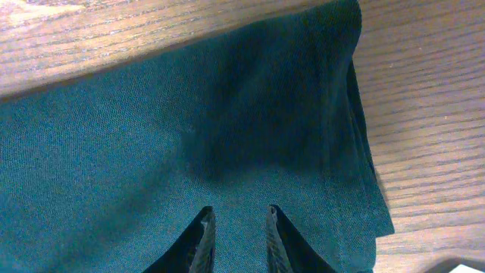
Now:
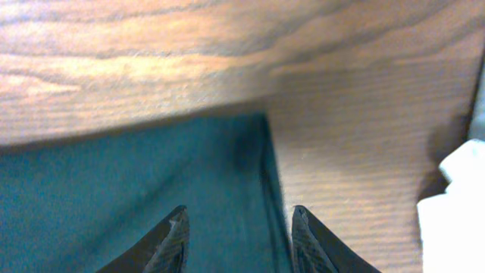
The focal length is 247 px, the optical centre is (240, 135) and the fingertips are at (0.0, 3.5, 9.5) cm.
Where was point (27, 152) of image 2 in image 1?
[23, 98]
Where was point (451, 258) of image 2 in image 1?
out of view
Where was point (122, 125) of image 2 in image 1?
[147, 51]
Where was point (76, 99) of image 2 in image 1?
[80, 24]
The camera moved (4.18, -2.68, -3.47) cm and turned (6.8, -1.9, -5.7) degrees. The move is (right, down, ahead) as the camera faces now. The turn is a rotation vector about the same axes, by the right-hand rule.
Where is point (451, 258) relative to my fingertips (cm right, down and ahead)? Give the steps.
Match in image 1: out of view, so can't triangulate
Estimated depth ≈ 13.7 cm
Right of the camera = (x - centre x) * depth / focal length = (451 - 240) * 13.7 / 247 = 11.7 cm
Down from the camera = (y - centre y) * depth / focal length = (258 - 135) * 13.7 / 247 = 6.8 cm
From the fingertips = (right, down, depth) - fingertips = (11.7, 6.8, 13.7) - (0.0, 3.5, 9.5) = (11.7, 3.3, 4.2) cm
Is that point where the fingertips would close? no
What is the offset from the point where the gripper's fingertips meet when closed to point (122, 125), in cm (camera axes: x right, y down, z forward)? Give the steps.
Match in image 1: (147, 51)
Lens distortion: small
Without the rotation = (147, 51) rotated by (-6.8, 1.9, 5.7) degrees = (166, 75)
Disparity in y = 75 - 125 = -50 px
Pixels from centre = 75 - 135 = -60 px
Depth = (focal length * move down - pixels from centre * move ahead) / disparity = (247 * (-2.68) - (-60) * (-3.47)) / (-50) = (-661.96 - 208.2) / (-50) = -870.16 / (-50) = 17.4 cm
Right of the camera = (x - centre x) * depth / focal length = (122 - 240) * 17.4 / 247 = -8.3 cm
Down from the camera = (y - centre y) * depth / focal length = (125 - 135) * 17.4 / 247 = -0.7 cm
From the fingertips = (right, down, depth) - fingertips = (-8.3, -0.7, 17.4) - (0.0, 3.5, 9.5) = (-8.3, -4.2, 7.9) cm
Is that point where the fingertips would close? no
